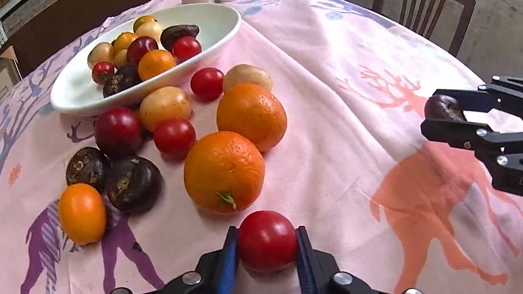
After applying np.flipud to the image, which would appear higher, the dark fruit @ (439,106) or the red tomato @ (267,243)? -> the red tomato
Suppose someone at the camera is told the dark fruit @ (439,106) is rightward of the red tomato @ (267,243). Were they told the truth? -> yes
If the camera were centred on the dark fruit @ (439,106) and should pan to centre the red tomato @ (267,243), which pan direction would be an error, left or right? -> right
